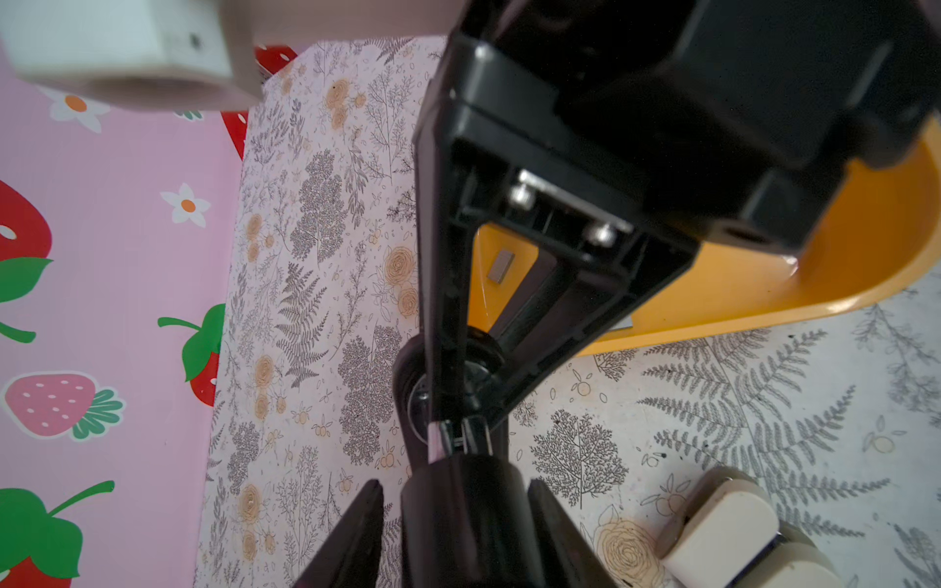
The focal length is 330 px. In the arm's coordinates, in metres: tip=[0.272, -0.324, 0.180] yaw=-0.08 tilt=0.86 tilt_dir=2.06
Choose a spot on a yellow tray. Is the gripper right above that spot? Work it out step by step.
Yellow tray: at (789, 295)
Where the gripper would land: (578, 432)
Offset right in the image ~ 0.125 m
Offset up in the image ~ 0.077 m
Image right, in the arm's axes = (cos(yaw), sin(yaw)) = (cos(-0.08), sin(-0.08)) = (0.997, -0.080)
Image up, in the arm's axes = (-sin(yaw), cos(yaw)) = (0.080, 0.997)
Move = offset right * image right + offset up * image up = 0.125 * (0.997, -0.080) + 0.077 * (0.080, 0.997) = (0.131, 0.067) m
Goal = tip + move = (0.272, -0.324) + (0.131, 0.067) = (0.403, -0.257) m
Distance to move = sqrt(0.131**2 + 0.067**2) = 0.147 m
Lined up (within 0.02 m)? 0.147 >= 0.02, so no
